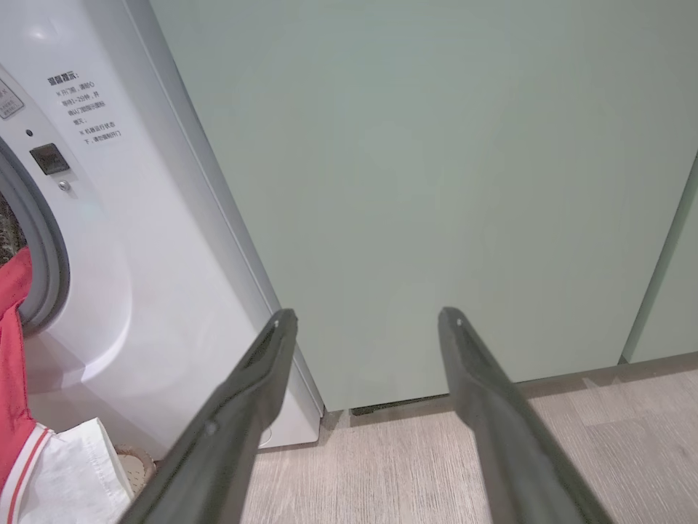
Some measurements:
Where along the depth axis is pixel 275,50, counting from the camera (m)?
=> 0.263 metres
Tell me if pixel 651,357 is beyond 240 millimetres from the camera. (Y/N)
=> Y
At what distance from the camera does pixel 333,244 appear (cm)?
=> 35.2 centimetres
